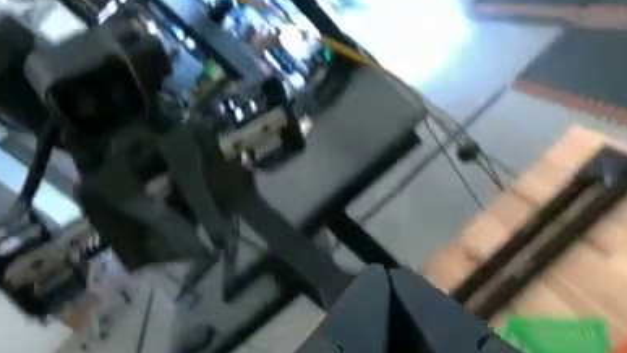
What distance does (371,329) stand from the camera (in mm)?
74

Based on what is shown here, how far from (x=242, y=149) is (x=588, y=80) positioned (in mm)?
2331

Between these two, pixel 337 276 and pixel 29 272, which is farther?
pixel 337 276

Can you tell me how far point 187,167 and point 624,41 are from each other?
8.268 ft

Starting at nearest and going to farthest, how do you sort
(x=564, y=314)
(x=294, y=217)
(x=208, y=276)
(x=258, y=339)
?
(x=564, y=314) → (x=294, y=217) → (x=258, y=339) → (x=208, y=276)

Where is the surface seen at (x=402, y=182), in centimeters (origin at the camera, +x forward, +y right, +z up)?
(265.0, 45.6, -3.1)

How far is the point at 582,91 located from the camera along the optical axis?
222.4 cm

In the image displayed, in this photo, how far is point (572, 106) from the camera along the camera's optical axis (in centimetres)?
218.0

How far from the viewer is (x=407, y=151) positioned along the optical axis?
3.072 feet

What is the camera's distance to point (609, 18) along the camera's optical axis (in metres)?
2.454

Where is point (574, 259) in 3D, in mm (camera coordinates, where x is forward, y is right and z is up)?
(633, 326, -104)

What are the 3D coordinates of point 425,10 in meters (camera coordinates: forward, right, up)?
(3.987, 0.857, 1.261)

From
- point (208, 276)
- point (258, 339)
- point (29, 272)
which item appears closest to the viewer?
point (29, 272)

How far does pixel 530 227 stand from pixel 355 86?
641 mm

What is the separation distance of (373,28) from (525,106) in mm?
1665

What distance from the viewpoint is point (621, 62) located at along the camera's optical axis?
216.7 cm

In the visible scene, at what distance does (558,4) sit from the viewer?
9.265 feet

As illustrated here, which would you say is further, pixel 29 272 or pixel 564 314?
pixel 564 314

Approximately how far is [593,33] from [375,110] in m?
1.938

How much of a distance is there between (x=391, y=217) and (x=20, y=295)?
225.9cm

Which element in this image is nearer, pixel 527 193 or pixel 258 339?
pixel 527 193

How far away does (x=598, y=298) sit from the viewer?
0.571 meters

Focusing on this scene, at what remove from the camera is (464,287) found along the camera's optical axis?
70.6 cm
